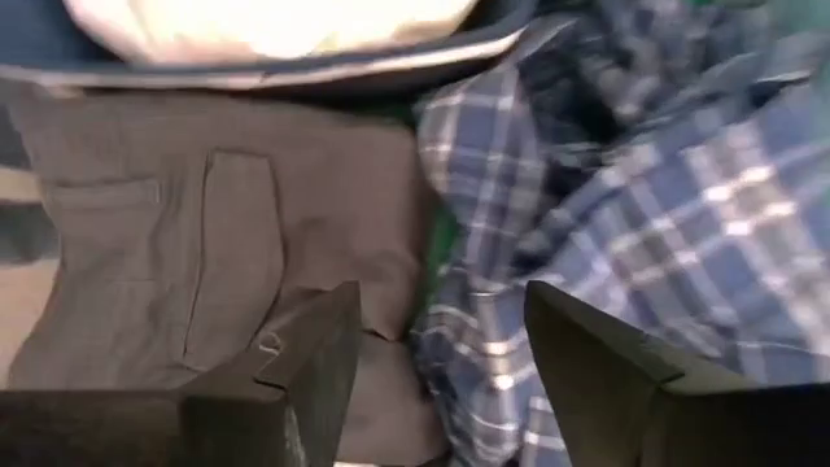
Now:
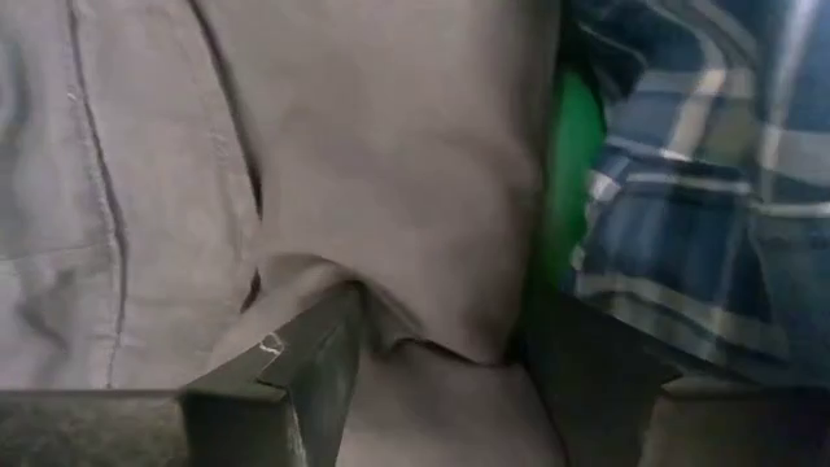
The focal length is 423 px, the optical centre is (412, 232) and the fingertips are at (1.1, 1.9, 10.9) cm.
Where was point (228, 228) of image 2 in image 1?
[268, 269]
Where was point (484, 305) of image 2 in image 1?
[394, 315]
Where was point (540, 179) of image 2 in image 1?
[421, 268]
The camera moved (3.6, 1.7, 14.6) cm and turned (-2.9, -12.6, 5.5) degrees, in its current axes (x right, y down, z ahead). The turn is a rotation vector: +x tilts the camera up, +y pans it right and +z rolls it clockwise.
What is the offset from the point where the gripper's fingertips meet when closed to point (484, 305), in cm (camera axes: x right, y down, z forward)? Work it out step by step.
In image 1: (394, 315)
Lens distortion: small, but the parallax is too slight for a reliable depth
Depth: about 10.0 cm
Right of the camera = (x - centre x) * depth / focal length = (484 - 412) * 10.0 / 423 = 1.7 cm
Down from the camera = (y - centre y) * depth / focal length = (305 - 232) * 10.0 / 423 = 1.7 cm
Offset = (right, down, depth) - fingertips = (1.7, 1.7, 10.0) - (1.1, 1.9, 10.9) = (0.6, -0.2, -0.9) cm
If I closed now, would that point be between the fingertips? yes
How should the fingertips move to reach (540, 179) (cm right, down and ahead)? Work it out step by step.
In image 1: (421, 268)
Lens distortion: small
With the camera's turn undone = (421, 268) rotated by (2.9, 12.6, -5.5) degrees = (518, 242)
Parallax in y = 242 - 179 = 63 px
Pixels from centre = 242 - 232 = 10 px
Depth = (focal length * move down - pixels from centre * move ahead) / parallax = (423 * 1.7 - 10 * 14.6) / 63 = (719.1 - 146) / 63 = 573.1 / 63 = 9.1 cm
Right of the camera = (x - centre x) * depth / focal length = (540 - 412) * 9.1 / 423 = 2.8 cm
Down from the camera = (y - centre y) * depth / focal length = (179 - 232) * 9.1 / 423 = -1.1 cm
Offset = (right, down, depth) - fingertips = (2.8, -1.1, 9.1) - (1.1, 1.9, 10.9) = (1.7, -3.0, -1.8) cm
If I closed now, would that point be between the fingertips? no
